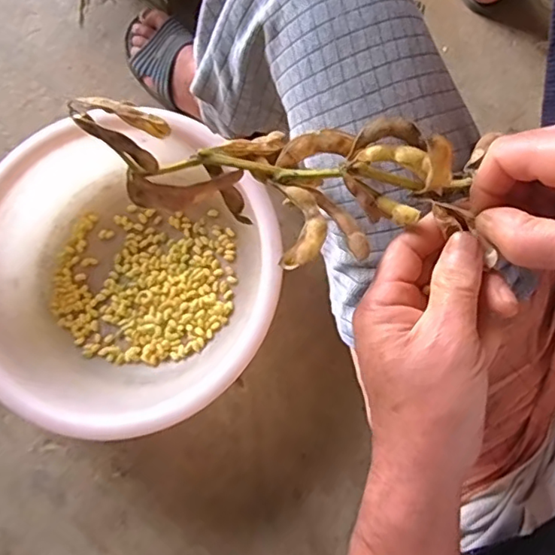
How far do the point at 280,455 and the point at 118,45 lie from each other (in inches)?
23.81

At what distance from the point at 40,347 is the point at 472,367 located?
0.590m

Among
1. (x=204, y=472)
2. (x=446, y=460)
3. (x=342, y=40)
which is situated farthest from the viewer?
(x=204, y=472)

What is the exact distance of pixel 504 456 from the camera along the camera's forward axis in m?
0.346

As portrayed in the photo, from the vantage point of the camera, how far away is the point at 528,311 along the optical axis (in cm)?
34.6

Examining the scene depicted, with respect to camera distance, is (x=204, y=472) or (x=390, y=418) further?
(x=204, y=472)

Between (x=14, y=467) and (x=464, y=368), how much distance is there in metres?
0.678

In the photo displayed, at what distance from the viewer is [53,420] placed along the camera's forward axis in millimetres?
652

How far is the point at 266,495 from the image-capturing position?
29.30 inches

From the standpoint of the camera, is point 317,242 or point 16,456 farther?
point 16,456

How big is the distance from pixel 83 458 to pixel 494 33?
2.591 ft

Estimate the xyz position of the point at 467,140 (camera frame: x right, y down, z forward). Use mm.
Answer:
(119, -86, 339)

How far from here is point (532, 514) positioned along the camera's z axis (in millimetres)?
327

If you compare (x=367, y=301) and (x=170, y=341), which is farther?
(x=170, y=341)

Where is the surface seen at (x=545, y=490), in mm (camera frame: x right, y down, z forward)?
(153, 119, 327)

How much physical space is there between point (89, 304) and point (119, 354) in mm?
77

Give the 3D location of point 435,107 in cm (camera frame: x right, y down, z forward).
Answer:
(9.4, -10.2, 32.2)

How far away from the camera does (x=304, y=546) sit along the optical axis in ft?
2.498

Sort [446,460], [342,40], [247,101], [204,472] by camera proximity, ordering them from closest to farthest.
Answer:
1. [446,460]
2. [342,40]
3. [247,101]
4. [204,472]

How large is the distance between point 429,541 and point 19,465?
2.100ft

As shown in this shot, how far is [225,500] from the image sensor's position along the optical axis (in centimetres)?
74.4

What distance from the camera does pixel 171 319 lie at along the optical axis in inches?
30.05

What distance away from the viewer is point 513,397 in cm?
34.3
